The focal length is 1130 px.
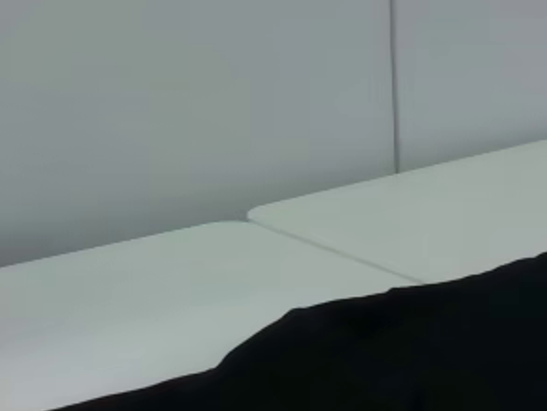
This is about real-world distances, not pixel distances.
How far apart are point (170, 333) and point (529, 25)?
1.814 feet

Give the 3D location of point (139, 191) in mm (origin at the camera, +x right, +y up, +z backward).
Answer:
(-107, 11, -899)

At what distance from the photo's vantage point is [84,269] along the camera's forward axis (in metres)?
0.792

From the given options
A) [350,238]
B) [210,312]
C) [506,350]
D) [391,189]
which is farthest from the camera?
[391,189]

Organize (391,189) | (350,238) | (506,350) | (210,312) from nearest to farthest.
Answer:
1. (506,350)
2. (210,312)
3. (350,238)
4. (391,189)

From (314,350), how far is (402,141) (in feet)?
1.483

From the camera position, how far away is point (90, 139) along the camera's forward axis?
870 millimetres

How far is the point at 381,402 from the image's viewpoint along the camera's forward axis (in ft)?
1.755

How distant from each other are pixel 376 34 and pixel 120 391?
496 mm

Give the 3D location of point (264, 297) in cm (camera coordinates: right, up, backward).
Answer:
(-0.6, -5.8, -70.6)

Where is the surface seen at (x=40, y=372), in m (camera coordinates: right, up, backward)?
(-0.127, -0.091, -0.612)

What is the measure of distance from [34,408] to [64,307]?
0.496ft

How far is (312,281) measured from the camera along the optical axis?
2.403 feet

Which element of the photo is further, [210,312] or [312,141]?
[312,141]

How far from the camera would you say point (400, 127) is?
1.012 meters

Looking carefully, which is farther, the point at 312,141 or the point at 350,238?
the point at 312,141

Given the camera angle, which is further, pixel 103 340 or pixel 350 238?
pixel 350 238

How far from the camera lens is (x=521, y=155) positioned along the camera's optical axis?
1.037 m

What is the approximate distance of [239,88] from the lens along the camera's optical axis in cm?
92.5

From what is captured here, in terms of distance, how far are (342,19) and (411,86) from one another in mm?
96

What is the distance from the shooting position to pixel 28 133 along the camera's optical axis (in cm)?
84.6

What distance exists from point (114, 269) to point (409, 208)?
24.2cm

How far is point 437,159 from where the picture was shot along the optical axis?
103.9 cm
